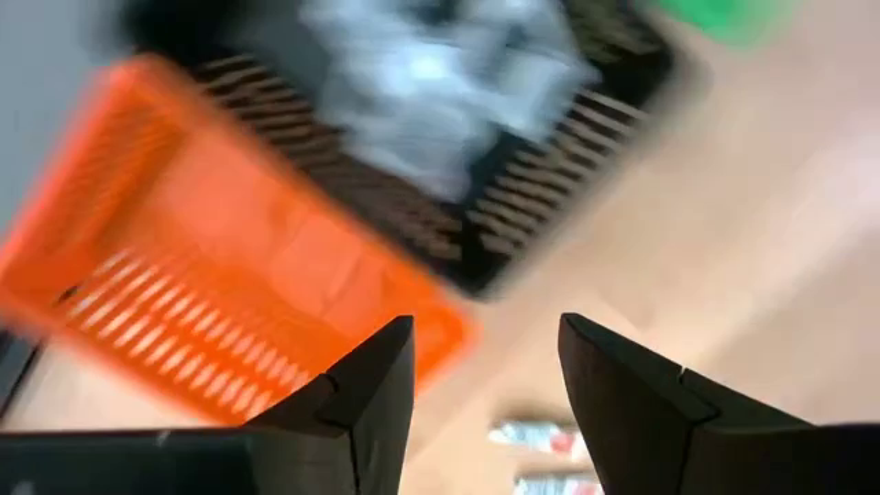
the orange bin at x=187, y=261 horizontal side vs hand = left
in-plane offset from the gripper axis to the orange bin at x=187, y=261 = 13.5 cm left, 2.3 cm down
